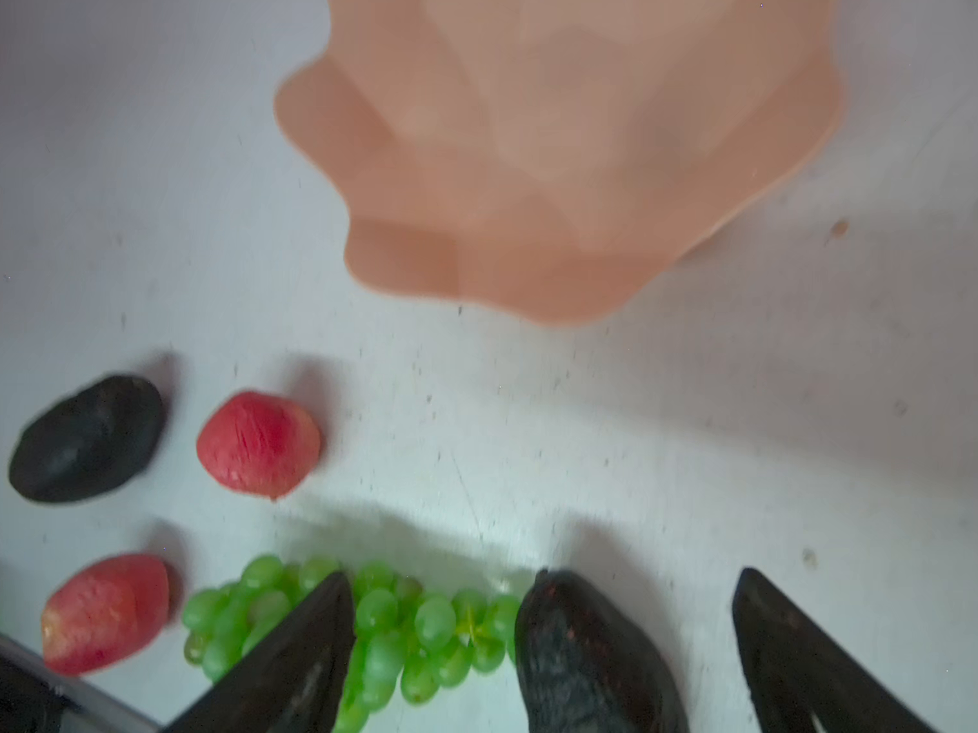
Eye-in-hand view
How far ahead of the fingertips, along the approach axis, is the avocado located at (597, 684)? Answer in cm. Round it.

3 cm

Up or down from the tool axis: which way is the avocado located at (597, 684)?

down

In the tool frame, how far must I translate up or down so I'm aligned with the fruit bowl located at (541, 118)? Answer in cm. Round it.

8 cm up

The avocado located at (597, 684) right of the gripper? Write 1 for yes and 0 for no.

1

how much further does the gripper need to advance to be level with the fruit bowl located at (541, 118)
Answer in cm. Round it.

20 cm

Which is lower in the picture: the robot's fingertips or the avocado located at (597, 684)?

the avocado located at (597, 684)

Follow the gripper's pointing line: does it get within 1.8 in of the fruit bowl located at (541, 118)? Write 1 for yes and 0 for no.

0

